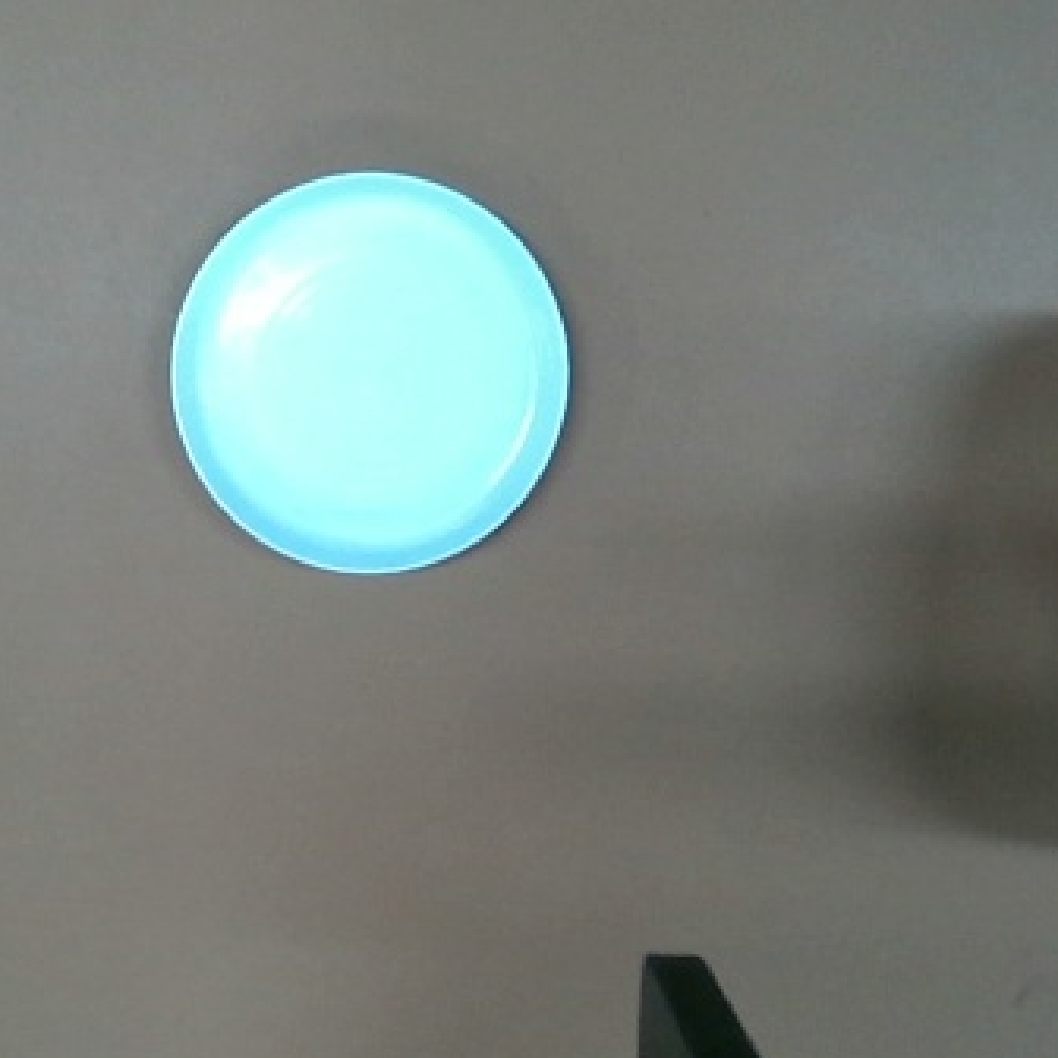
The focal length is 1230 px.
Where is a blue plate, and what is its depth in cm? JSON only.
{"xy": [369, 369], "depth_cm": 58.1}
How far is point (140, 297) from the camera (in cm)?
58.9
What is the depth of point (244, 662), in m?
0.612
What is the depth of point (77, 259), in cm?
58.8
